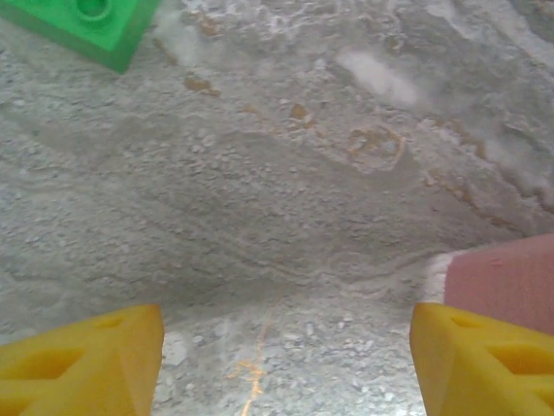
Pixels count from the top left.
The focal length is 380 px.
Looking at the image, is the green block situated on the gripper's left or right? Left.
which way in the cam pic up or down so the jaws face the green block Up.
what's the forward distance to the green block from the fingertips along the gripper's axis
Use centimetres. About 3.9 centimeters.
